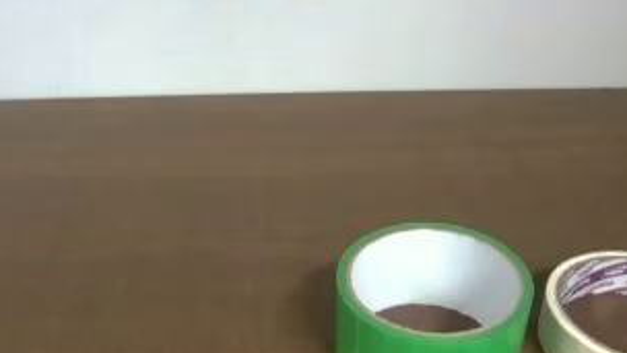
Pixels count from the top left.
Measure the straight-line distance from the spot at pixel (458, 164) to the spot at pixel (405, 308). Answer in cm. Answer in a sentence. Going straight from the spot at pixel (458, 164) to the spot at pixel (405, 308) covers 17.2 cm.
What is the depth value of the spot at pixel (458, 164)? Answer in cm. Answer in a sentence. The spot at pixel (458, 164) lies at roughly 50.2 cm from the camera.
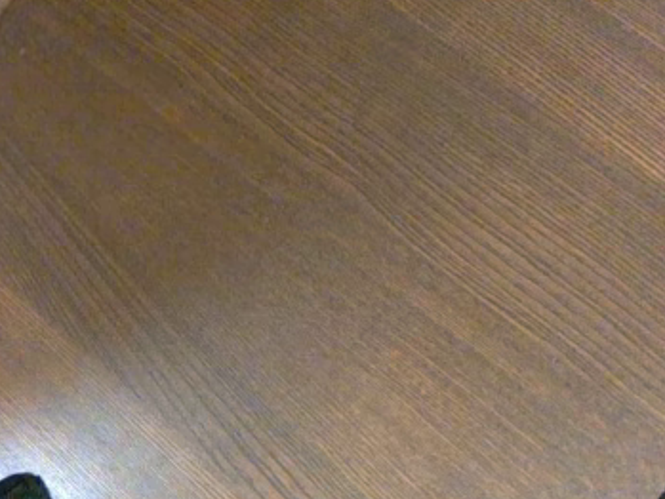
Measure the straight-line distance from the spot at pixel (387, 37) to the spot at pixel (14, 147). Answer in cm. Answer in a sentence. Going straight from the spot at pixel (387, 37) to the spot at pixel (14, 147) covers 25.6 cm.
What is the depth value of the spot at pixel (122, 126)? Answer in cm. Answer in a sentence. The spot at pixel (122, 126) lies at roughly 40.8 cm from the camera.
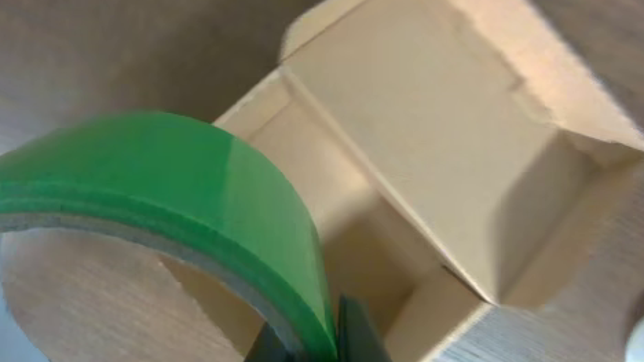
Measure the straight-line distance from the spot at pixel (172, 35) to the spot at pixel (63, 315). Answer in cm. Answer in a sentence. Going straight from the spot at pixel (172, 35) to the spot at pixel (63, 315) covers 25.0 cm.
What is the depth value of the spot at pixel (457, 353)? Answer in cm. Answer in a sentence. The spot at pixel (457, 353) lies at roughly 37.1 cm from the camera.
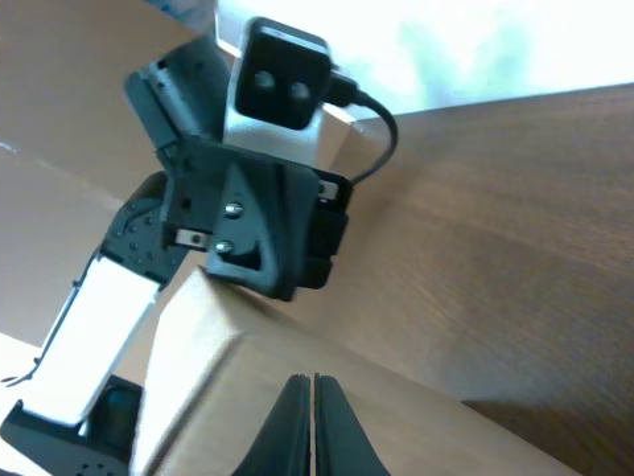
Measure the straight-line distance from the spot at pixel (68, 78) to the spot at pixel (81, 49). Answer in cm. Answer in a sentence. Going straight from the spot at pixel (68, 78) to the spot at pixel (81, 49) covers 6.7 cm.
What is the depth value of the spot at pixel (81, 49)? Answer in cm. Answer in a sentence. The spot at pixel (81, 49) lies at roughly 88.4 cm from the camera.
